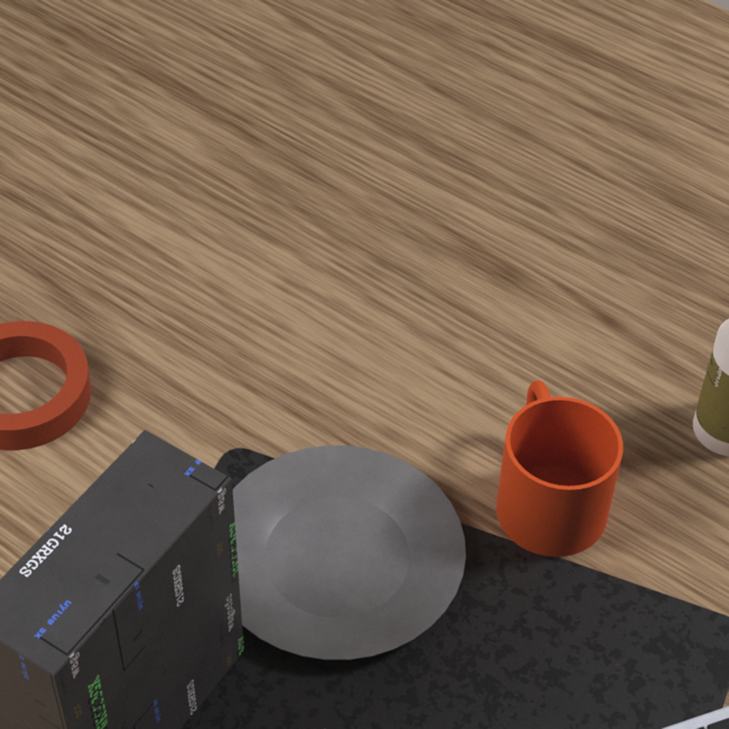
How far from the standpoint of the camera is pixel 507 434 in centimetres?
112.9

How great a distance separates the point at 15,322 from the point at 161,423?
0.142 meters

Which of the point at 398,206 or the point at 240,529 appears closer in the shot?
the point at 240,529

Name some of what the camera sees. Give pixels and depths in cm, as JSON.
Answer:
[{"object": "mug", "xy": [559, 458], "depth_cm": 120.0}]

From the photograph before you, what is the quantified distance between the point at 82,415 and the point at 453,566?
12.09 inches

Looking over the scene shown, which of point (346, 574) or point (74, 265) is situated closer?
point (346, 574)

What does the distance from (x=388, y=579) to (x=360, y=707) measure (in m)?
0.099

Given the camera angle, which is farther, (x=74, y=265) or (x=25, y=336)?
(x=74, y=265)

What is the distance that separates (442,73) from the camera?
4.927 ft

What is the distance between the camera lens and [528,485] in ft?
3.648

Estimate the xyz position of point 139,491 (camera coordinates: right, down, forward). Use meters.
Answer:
(-0.130, 0.073, 0.949)

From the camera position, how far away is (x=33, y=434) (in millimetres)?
1204

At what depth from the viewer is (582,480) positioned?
119.9 cm

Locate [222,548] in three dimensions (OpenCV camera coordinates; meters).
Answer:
(-0.085, 0.111, 0.993)

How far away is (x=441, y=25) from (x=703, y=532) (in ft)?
1.960

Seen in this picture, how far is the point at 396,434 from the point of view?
122.9cm

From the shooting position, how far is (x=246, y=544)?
1.150m

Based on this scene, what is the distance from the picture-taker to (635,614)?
1131mm
